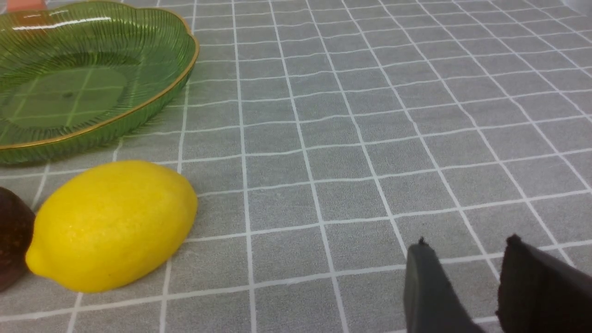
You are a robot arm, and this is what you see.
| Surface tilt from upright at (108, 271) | 8° |
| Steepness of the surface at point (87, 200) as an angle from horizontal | 8° |
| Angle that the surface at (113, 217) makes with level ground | 30° |
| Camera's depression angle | 42° |
